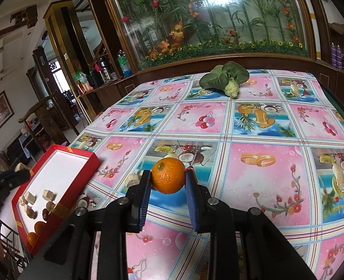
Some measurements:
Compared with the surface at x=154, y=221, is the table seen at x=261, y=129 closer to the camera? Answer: No
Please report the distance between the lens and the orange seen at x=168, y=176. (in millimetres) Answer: Approximately 109 mm.
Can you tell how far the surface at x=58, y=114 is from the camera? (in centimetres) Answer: Approximately 282.2 cm.
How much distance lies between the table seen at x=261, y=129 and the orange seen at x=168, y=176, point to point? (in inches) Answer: 7.9 in or so.
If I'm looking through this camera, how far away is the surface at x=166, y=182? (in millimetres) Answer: Its depth is about 109 mm.
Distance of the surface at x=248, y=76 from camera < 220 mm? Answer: No
